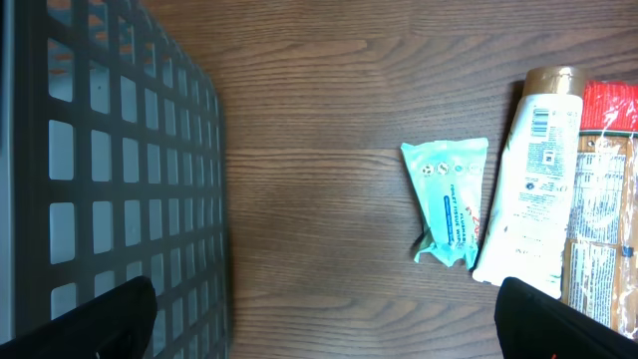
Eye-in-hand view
Does reaching the green packet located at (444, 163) mean moving the hand left or right? Return JSON.
=> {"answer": "right"}
I need the approach-axis distance from the fingertips to the green packet. Measure in centimetres. Return JSON.
=> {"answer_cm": 22.0}
